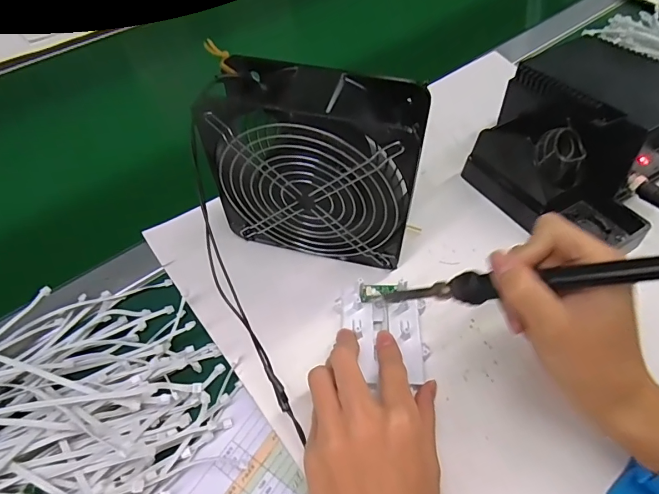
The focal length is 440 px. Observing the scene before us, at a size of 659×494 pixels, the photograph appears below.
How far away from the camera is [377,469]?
0.235m

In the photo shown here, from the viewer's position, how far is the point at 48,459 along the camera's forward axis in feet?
0.883

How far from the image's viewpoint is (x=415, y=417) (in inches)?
9.77

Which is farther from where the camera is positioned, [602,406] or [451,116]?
[451,116]

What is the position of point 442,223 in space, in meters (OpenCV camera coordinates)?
(0.105, -0.022, 0.413)

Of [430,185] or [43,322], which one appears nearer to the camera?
[43,322]

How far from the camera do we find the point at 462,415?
0.305 meters

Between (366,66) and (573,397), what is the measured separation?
1.755 meters

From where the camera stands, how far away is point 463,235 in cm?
40.5

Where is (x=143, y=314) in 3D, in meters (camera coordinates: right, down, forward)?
(-0.149, 0.054, 0.352)

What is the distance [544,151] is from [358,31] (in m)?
1.567

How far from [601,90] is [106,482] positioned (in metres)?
0.476

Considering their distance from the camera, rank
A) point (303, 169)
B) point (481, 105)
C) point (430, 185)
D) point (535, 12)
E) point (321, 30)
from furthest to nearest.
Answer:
1. point (321, 30)
2. point (535, 12)
3. point (481, 105)
4. point (430, 185)
5. point (303, 169)

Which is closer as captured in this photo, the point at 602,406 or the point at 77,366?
the point at 602,406

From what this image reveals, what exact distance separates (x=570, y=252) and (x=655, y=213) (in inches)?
7.34

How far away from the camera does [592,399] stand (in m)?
0.251

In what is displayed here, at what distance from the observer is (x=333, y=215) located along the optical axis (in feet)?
1.093

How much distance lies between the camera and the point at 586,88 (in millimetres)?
384

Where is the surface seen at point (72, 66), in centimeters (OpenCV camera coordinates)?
(-55.5, -39.0, 95.6)

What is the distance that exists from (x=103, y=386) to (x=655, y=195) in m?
0.457

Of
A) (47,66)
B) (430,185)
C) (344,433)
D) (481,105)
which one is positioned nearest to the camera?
(344,433)

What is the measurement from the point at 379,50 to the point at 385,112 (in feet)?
5.276

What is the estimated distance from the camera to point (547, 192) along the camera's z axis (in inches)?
14.79
